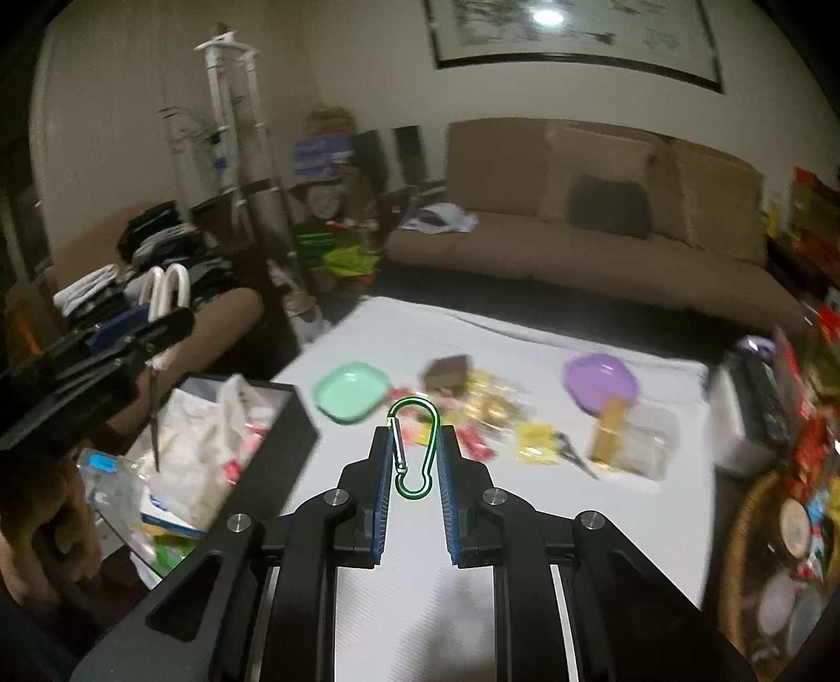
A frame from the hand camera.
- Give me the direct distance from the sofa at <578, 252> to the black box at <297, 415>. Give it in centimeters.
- 104.8 cm.
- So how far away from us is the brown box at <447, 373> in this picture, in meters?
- 0.514 m.
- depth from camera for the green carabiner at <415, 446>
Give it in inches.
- 18.7 in.
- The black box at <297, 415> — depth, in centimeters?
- 44.7 cm.
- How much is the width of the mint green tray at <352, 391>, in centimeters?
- 13.4 cm.
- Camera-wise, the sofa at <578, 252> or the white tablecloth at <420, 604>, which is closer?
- The white tablecloth.
